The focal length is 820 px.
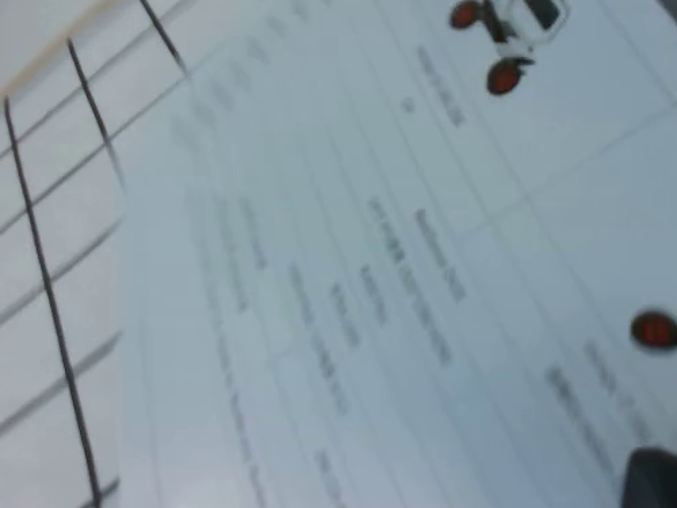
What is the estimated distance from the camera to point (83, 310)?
0.969 ft

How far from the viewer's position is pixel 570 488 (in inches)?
6.06

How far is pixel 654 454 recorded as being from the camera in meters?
0.111

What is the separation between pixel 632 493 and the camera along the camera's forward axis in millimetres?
111

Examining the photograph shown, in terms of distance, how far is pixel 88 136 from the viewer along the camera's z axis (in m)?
0.366

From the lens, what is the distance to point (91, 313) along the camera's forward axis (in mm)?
293

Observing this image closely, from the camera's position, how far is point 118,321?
0.923ft

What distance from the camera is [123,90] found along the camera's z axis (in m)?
0.369
